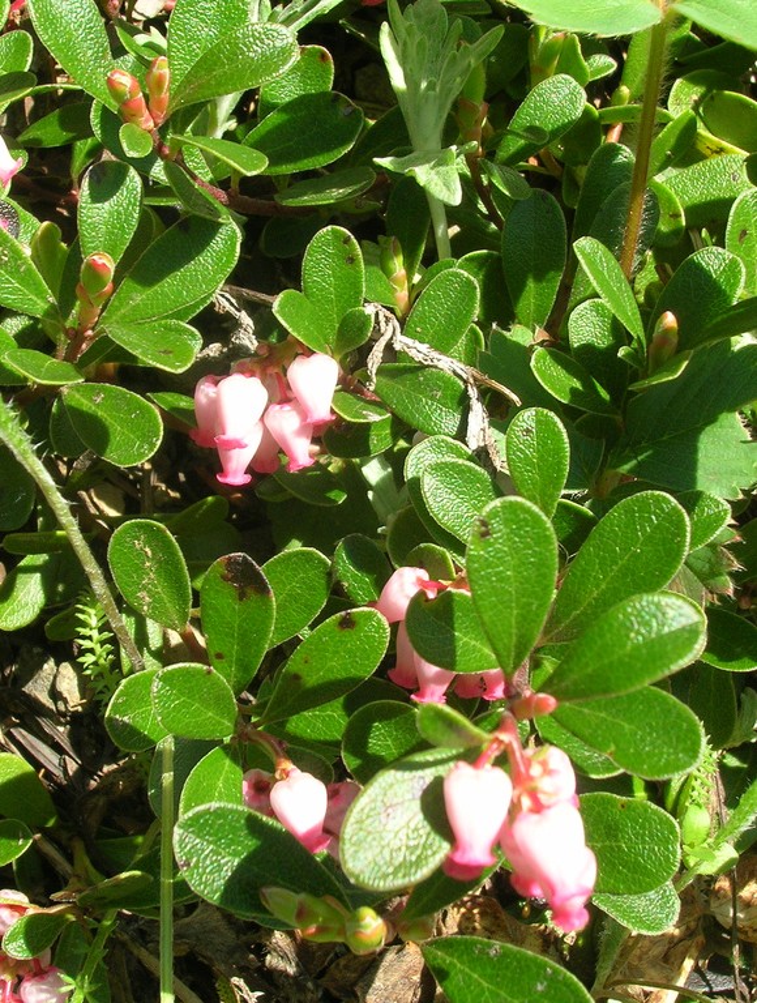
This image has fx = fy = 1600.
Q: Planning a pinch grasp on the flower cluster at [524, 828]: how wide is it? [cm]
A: 1.8 centimeters.
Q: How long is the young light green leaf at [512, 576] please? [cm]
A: 1.7 centimeters.
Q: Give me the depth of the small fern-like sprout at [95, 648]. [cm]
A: 20.5 centimeters.
